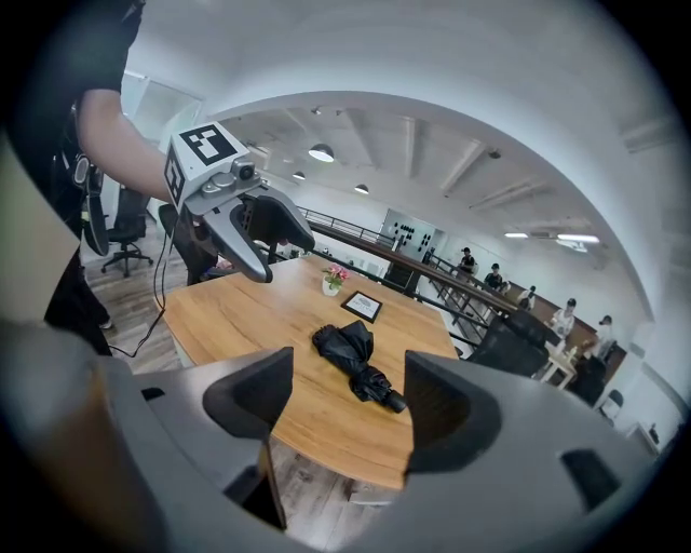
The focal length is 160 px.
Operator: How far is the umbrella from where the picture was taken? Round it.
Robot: About 36 centimetres from the camera.
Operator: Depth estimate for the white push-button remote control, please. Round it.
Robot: I don't see a white push-button remote control.
